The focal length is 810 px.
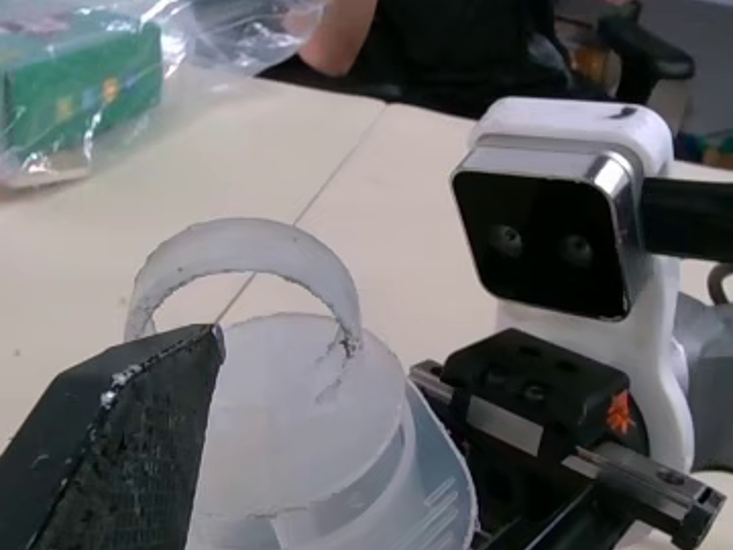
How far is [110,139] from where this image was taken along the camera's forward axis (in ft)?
1.926

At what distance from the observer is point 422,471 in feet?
0.461

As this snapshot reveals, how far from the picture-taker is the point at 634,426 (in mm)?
191

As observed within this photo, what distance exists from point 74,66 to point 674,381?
47.4 centimetres

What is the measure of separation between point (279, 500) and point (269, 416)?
0.014 meters

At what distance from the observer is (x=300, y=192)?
570mm

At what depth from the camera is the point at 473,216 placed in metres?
0.188

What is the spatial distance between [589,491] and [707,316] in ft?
0.375

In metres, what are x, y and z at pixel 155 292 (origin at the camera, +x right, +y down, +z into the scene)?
(-0.034, 0.003, 0.133)

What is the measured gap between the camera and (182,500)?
0.088 metres

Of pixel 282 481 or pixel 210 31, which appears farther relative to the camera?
pixel 210 31

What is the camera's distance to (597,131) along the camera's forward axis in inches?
6.67

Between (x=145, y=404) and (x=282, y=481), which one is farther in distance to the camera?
(x=282, y=481)

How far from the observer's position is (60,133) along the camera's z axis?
544mm

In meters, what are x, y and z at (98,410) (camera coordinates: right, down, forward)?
(-0.024, 0.012, 0.072)

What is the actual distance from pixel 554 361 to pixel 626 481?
35 millimetres

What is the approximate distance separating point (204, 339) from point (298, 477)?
39 mm

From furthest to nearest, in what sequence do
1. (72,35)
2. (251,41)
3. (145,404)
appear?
(251,41), (72,35), (145,404)

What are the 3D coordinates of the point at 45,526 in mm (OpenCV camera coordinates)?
(-24, 19, 61)

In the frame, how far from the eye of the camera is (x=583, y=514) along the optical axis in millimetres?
164

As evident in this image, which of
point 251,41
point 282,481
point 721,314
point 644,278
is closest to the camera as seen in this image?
point 282,481

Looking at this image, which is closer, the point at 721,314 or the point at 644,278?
the point at 644,278

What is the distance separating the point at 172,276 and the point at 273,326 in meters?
0.019
